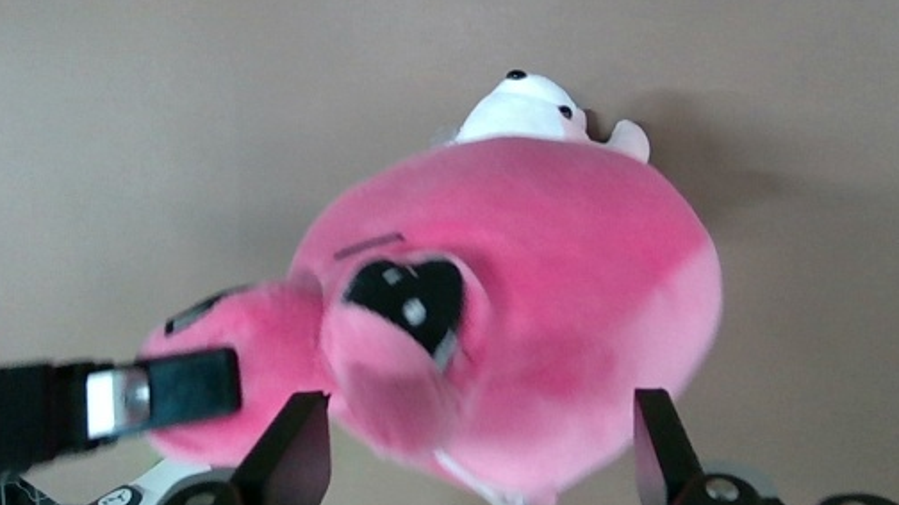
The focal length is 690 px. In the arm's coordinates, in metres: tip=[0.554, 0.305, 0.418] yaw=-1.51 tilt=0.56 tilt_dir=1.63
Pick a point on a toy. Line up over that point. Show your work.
Toy: pixel (539, 302)
Spot straight below the gripper: (539, 372)
Error right in the picture ≈ -0.003 m
Error up in the picture ≈ 0.017 m
Picture right, in the arm's axes = (cos(yaw), sin(yaw)) = (cos(-1.51), sin(-1.51)) = (0.061, -0.998)
Picture up, in the arm's axes = (-sin(yaw), cos(yaw)) = (0.998, 0.061)
Move = error right × picture right + error up × picture up = -0.003 × (0.061, -0.998) + 0.017 × (0.998, 0.061) = (0.017, 0.004) m
Goal = tip + move = (0.554, 0.305) + (0.017, 0.004) = (0.571, 0.309) m
Distance to move = √(0.017² + 0.004²) = 0.017 m
Already lined up (within 0.02 m)? 0.017 < 0.02, so yes
